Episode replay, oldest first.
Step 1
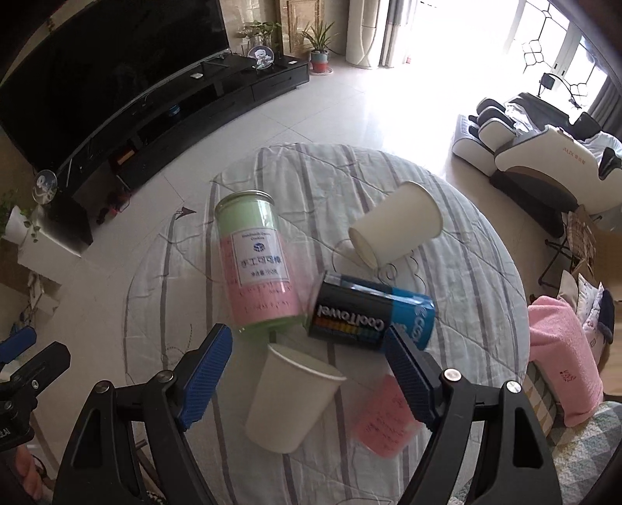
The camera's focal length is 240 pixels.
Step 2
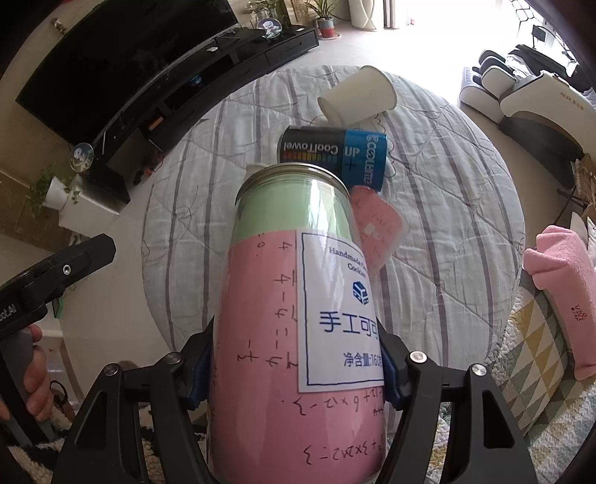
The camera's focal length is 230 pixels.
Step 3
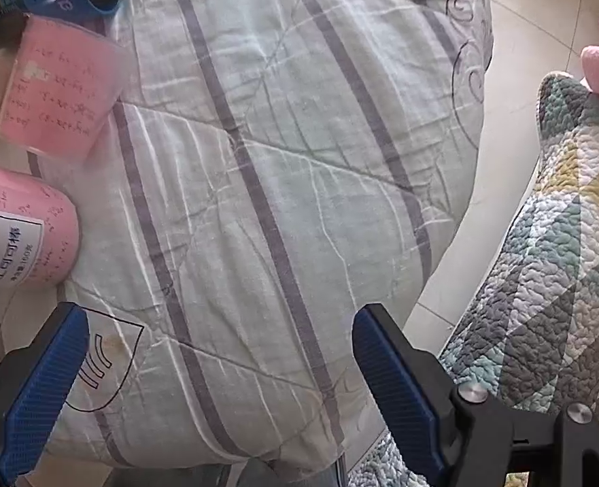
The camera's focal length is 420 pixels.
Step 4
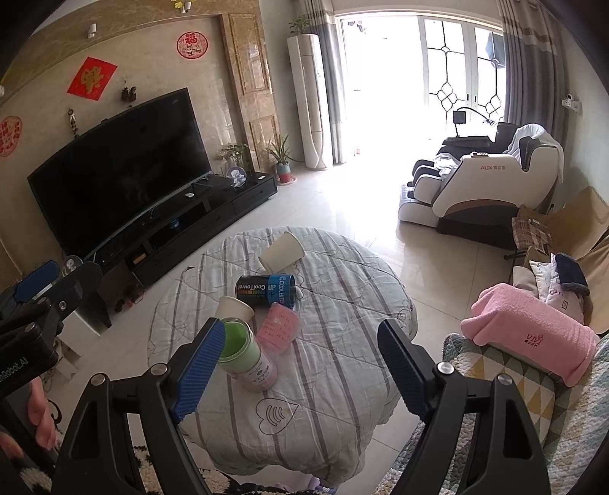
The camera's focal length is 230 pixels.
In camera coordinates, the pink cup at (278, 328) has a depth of 37.0cm.
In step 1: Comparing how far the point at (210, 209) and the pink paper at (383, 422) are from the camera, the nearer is the pink paper at (383, 422).
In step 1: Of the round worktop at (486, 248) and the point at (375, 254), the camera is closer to the point at (375, 254).
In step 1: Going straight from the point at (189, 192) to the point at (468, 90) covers 293.9cm.
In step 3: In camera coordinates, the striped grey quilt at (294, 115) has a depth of 20.4cm.
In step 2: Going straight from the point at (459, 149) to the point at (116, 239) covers 185.7cm.
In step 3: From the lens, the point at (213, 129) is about 20.7cm away.
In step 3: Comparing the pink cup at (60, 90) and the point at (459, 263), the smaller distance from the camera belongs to the pink cup at (60, 90).
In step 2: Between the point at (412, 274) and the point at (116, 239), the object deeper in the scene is the point at (116, 239).
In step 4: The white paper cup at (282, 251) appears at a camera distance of 51.2cm.
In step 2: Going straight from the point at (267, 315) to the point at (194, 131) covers 38.4cm.
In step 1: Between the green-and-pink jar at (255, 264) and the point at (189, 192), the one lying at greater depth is the point at (189, 192).
